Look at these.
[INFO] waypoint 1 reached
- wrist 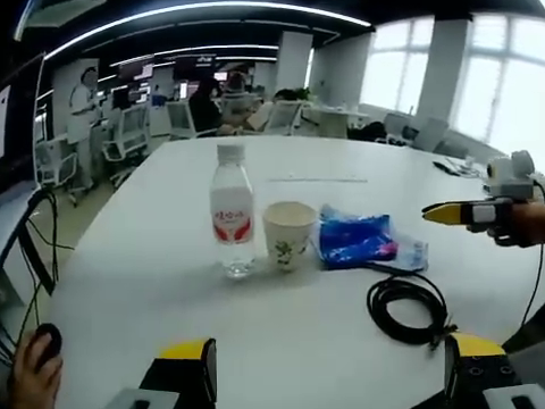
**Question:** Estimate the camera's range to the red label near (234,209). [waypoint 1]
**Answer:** 27.3 centimetres

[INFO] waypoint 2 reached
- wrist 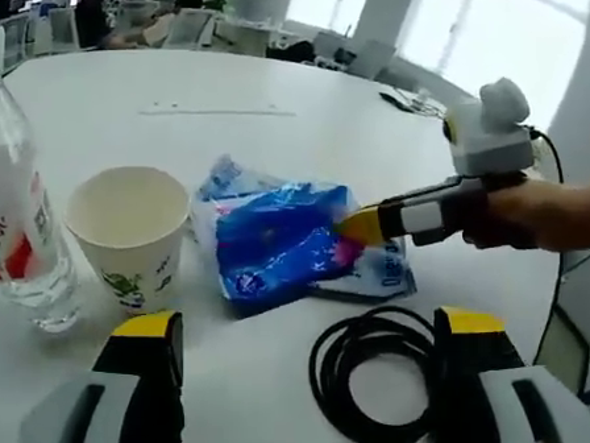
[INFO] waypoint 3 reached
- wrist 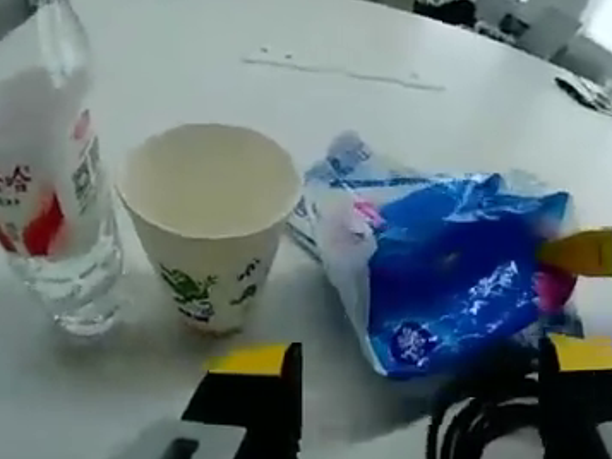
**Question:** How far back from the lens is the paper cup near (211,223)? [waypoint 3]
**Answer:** 17.3 centimetres

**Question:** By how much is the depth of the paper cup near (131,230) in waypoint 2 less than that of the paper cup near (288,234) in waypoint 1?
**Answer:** 14.6 centimetres

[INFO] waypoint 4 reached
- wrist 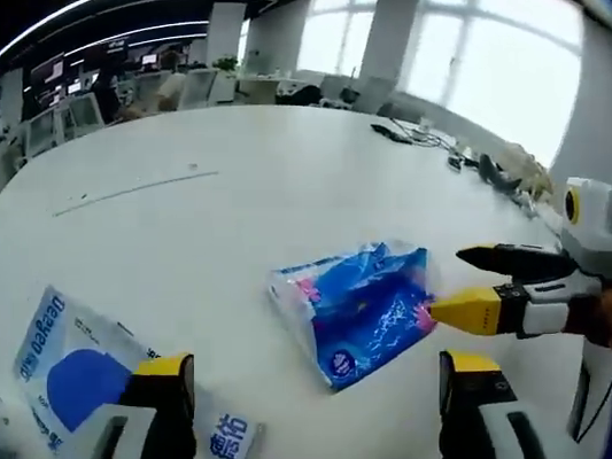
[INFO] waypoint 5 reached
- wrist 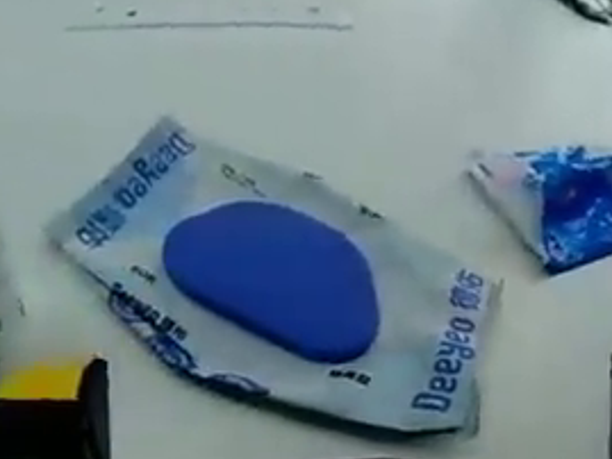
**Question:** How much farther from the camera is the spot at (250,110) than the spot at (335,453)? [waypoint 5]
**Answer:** 15.5 centimetres

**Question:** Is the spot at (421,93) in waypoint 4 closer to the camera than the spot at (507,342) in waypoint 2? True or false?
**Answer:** False

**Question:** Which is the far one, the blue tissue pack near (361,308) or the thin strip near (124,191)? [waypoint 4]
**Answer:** The thin strip

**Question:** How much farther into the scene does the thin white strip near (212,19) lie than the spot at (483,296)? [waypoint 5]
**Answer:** 19.9 centimetres

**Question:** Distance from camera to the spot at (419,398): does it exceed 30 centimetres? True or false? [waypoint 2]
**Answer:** False

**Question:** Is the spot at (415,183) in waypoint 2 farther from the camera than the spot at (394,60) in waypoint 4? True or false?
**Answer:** False

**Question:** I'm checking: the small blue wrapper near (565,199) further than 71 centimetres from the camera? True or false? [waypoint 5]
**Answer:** False

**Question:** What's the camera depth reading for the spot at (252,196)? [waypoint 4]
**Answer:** 31.0 centimetres

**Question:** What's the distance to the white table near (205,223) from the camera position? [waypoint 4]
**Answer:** 25.5 centimetres

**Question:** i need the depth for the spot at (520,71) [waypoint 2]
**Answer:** 143.3 centimetres

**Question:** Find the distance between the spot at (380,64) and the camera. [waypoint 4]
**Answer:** 222.0 centimetres

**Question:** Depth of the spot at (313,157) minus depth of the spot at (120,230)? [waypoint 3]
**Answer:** 8.8 centimetres

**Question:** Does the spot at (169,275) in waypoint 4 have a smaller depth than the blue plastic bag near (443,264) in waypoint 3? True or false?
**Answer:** False

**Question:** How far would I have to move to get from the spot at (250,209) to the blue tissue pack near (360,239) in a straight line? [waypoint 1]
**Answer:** 19.3 centimetres

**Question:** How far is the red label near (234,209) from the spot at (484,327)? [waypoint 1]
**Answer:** 38.6 centimetres

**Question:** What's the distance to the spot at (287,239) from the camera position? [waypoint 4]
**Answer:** 25.4 centimetres

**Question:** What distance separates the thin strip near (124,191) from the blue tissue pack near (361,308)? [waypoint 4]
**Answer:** 35.5 centimetres

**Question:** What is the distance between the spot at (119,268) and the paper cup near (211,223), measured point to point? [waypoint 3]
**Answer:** 5.3 centimetres

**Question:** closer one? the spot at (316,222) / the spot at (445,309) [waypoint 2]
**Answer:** The spot at (445,309)

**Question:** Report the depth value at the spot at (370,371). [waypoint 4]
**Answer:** 14.9 centimetres

